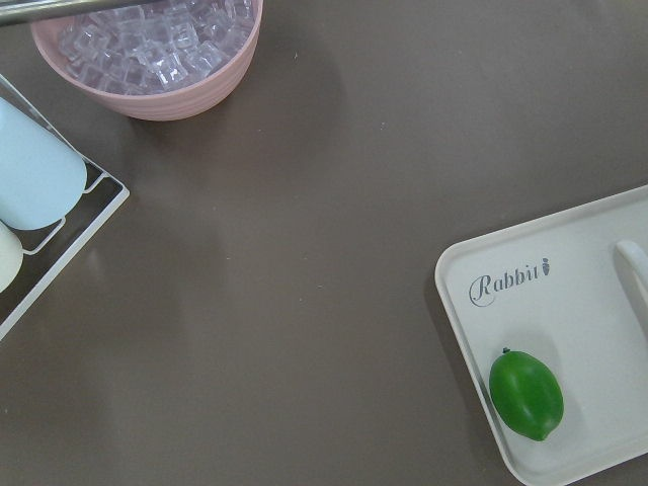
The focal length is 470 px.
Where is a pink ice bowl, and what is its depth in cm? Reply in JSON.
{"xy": [153, 52], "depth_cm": 43.6}
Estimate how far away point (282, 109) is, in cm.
48.9
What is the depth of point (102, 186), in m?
0.452
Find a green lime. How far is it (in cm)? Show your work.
Pixel: (527, 393)
Opposite edges: (504, 421), (547, 366)
Size in pixels = √((547 − 504)² + (421 − 366)²) = 70 px
Actual size ≈ 5.7 cm
Depth = focal length × actual size / size in pixels = 470 × 5.7 / 70 = 38.3 cm
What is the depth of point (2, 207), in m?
0.335
